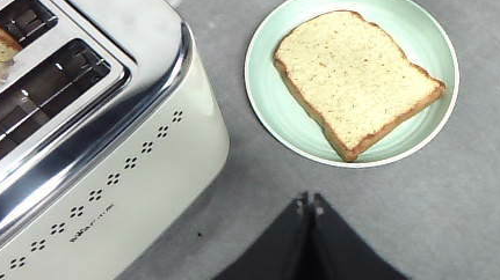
Panning which way, left or right, would bring the toaster through the centre of the view before it exits? left
If only the right half of the picture were blacked out, would the toaster be mostly blacked out too? no
